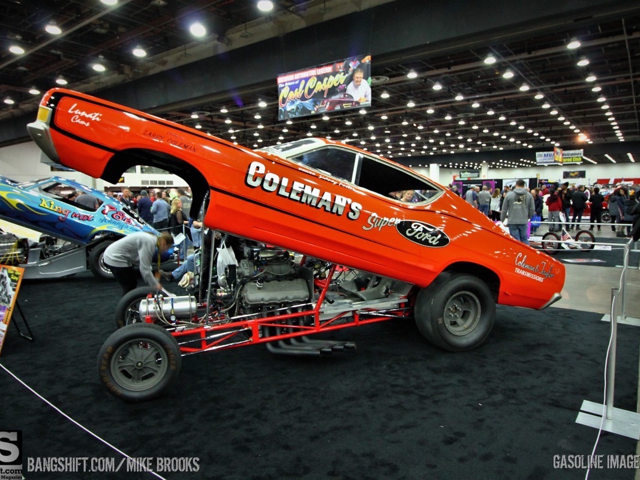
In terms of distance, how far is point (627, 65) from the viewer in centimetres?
1323

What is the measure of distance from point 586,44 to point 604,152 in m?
25.4

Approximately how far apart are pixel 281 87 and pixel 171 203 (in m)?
3.97

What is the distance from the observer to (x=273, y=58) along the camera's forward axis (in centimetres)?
971

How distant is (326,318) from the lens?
4.06m

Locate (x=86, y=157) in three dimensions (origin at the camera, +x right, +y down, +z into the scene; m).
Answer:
(-1.78, -0.63, 3.01)

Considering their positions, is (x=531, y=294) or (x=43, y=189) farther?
(x=43, y=189)

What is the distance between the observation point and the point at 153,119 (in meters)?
3.12

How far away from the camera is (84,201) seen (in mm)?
8167

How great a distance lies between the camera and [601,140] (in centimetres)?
3101

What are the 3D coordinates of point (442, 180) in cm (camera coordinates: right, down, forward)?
(1404, -679, 4618)

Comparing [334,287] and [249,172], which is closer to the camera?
[249,172]

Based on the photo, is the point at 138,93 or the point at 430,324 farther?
the point at 138,93

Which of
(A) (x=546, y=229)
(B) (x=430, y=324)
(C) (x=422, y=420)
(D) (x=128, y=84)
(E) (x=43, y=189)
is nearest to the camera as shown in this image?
(C) (x=422, y=420)

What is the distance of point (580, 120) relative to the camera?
23351 mm

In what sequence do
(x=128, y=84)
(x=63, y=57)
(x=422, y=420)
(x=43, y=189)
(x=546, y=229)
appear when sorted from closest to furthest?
(x=422, y=420) < (x=43, y=189) < (x=63, y=57) < (x=128, y=84) < (x=546, y=229)

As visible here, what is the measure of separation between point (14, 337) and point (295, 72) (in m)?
6.86

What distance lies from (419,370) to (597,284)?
5289 mm

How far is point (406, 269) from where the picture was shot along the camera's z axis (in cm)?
385

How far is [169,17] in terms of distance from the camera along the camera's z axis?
8758 millimetres

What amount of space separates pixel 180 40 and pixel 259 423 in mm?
10389

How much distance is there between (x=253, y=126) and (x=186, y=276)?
20265mm

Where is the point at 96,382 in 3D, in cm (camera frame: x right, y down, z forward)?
(-203, 130, 360)
